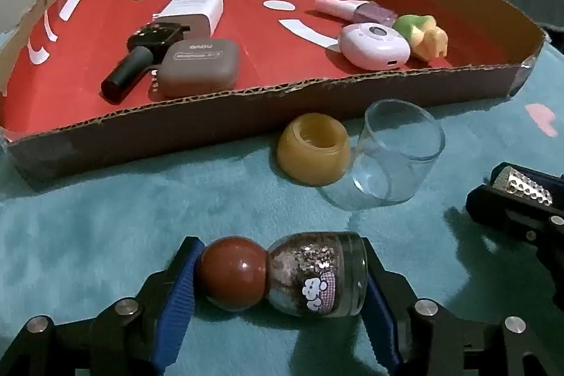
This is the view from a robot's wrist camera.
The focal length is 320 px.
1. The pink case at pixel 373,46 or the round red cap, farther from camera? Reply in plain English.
It's the pink case.
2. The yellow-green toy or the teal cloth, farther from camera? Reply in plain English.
It's the yellow-green toy.
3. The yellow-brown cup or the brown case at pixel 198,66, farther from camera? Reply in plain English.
It's the brown case.
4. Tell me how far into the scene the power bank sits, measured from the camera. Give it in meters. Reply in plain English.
About 0.214 m.
